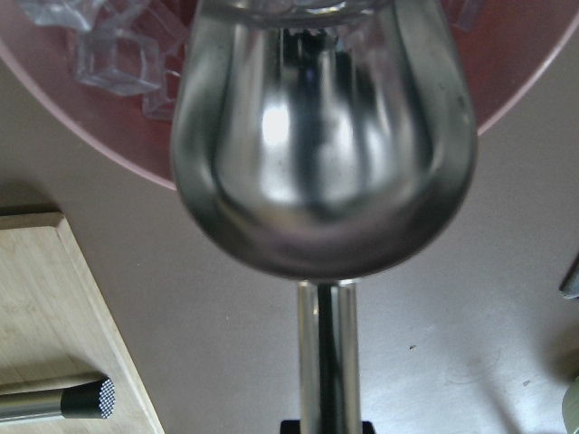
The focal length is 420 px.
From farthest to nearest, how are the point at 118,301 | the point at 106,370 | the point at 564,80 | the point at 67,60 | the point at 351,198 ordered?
the point at 106,370, the point at 118,301, the point at 564,80, the point at 67,60, the point at 351,198

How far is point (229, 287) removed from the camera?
0.343 m

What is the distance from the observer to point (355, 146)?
4.69 inches

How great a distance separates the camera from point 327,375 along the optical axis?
10.7cm

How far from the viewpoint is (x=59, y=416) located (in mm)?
351

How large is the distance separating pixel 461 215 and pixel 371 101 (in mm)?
231

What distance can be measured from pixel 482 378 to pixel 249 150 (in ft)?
1.559

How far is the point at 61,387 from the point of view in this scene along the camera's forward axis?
0.368 meters

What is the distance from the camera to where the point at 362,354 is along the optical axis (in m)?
0.425

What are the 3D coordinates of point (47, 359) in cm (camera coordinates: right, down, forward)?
(-20.1, 11.9, 34.4)

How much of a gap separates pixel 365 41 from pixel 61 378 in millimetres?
378

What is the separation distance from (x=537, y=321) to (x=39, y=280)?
1.477ft

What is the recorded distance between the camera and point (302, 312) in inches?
4.55

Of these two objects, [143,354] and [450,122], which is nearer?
[450,122]

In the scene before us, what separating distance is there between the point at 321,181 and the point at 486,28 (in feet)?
0.398

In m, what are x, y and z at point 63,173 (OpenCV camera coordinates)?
(-0.142, -0.027, 0.262)

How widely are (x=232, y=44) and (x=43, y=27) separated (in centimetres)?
8.3

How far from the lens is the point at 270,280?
13.49 inches

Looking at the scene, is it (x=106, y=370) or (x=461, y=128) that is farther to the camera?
(x=106, y=370)

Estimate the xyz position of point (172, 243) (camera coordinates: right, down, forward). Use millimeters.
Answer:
(-87, 21, 307)

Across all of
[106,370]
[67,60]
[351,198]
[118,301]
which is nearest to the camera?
[351,198]

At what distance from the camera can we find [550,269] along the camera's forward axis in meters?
0.374
